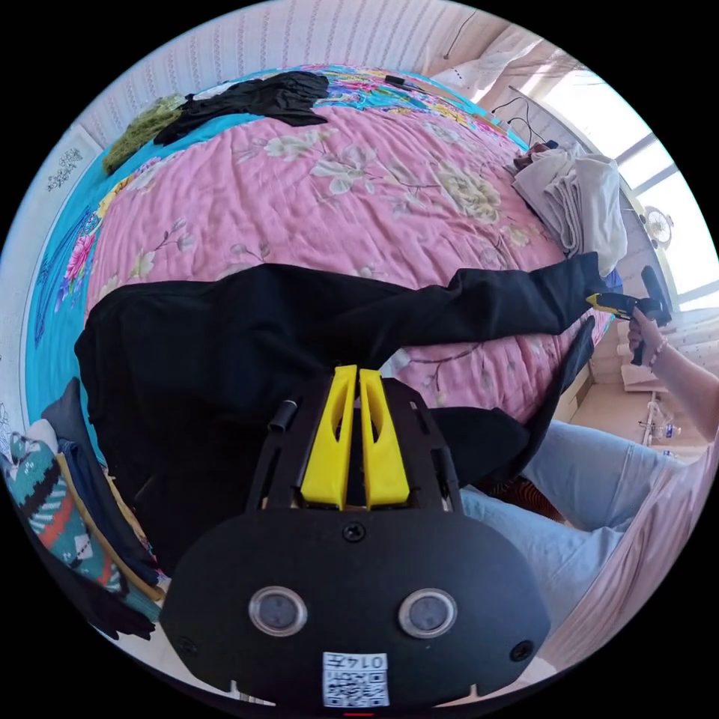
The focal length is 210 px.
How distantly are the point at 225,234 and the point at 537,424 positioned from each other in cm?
55.7

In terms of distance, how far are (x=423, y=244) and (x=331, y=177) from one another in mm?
190

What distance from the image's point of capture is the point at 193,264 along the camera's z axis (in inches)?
8.11

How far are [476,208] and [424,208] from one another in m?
0.14

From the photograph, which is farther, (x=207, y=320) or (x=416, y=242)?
(x=416, y=242)

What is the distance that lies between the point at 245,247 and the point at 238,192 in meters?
0.12

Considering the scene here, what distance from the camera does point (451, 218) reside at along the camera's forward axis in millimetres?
305

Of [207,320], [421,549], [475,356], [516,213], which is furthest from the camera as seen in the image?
[516,213]

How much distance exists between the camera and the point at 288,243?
23.3 centimetres

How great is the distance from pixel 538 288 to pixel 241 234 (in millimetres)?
502

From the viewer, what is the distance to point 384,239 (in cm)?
26.3

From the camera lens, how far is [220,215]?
21.7cm

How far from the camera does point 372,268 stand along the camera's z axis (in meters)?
0.25

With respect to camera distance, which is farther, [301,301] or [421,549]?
[301,301]

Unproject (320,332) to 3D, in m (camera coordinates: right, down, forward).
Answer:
(-0.048, -0.036, 0.227)

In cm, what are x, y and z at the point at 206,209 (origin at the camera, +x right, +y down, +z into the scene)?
(-24.2, -23.9, 21.3)

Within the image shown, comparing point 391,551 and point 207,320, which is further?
point 207,320

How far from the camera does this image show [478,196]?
326 millimetres

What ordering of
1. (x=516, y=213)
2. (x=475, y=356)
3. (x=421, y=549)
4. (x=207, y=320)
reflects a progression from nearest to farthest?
(x=421, y=549)
(x=207, y=320)
(x=475, y=356)
(x=516, y=213)

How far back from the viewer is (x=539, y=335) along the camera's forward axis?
30.2cm

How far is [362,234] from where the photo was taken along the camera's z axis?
25.6cm

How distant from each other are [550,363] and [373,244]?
37.5cm

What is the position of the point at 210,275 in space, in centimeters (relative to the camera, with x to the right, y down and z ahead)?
(-19.4, -11.2, 20.9)
